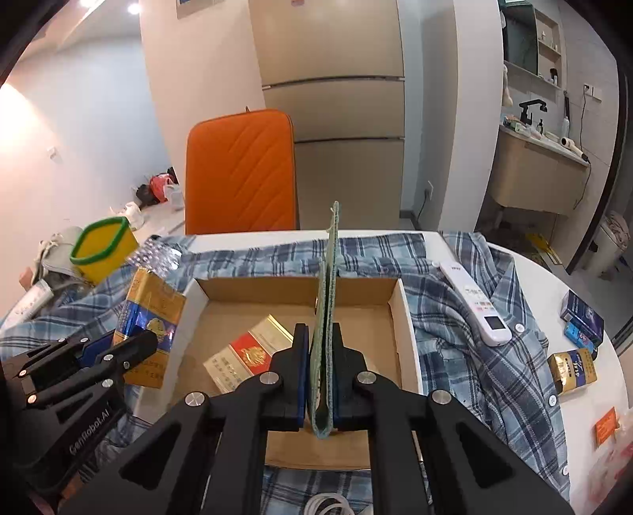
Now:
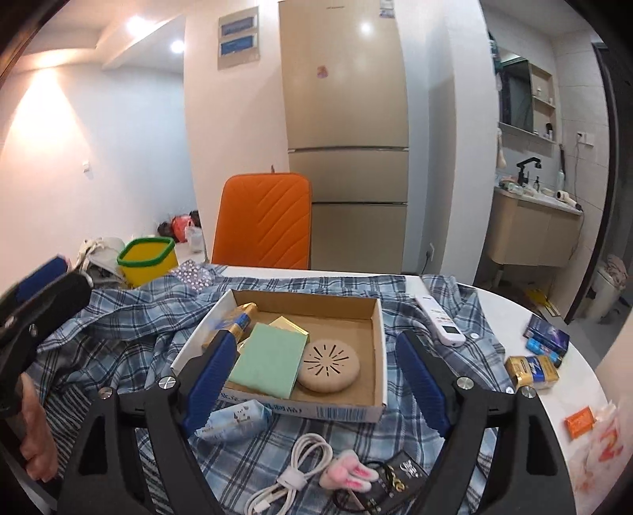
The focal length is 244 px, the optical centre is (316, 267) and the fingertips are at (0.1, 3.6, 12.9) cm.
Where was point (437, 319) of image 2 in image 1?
[476, 305]
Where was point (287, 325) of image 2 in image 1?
[276, 332]
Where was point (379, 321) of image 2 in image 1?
[404, 311]
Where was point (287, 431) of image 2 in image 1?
[292, 482]
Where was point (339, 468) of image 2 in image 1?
out of view
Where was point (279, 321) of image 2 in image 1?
[266, 325]
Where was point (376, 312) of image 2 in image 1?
[396, 297]
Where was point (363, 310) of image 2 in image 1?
[378, 293]
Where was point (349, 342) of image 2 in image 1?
[362, 341]
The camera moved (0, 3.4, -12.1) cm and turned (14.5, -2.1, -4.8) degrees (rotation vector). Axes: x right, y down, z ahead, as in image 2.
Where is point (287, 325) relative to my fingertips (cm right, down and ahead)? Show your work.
Same point in image 1: (276, 332)
Lens distortion: small
With the camera's turn undone = (276, 332) rotated by (-14.5, 2.1, 4.8) degrees = (273, 400)
Disparity in y = 400 - 325 = 75 px
Pixels from centre = 400 - 267 = 133 px
Depth = (focal length × move down - pixels from centre × move ahead) / disparity = (244 × 3.4 - 133 × (-12.1)) / 75 = (829.6 - (-1609.3)) / 75 = 2438.9 / 75 = 32.5 cm
Right of the camera ≈ -3.9 cm
Down from the camera ≈ 8.0 cm
Offset = (right, down, depth) - fingertips = (-3.9, 8.0, 32.5) - (0.1, 3.6, 12.9) = (-4.0, 4.4, 19.6) cm
Between the fingers? no
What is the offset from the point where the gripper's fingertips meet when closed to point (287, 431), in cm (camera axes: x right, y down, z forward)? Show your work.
Same point in image 1: (292, 482)
Lens distortion: too large to triangulate
Depth ≈ 21.7 cm
Right of the camera ≈ -3.2 cm
Down from the camera ≈ 17.6 cm
Offset = (right, down, depth) - fingertips = (-3.2, 17.6, 21.7) - (0.1, 3.6, 12.9) = (-3.3, 14.0, 8.8) cm
Between the fingers? no
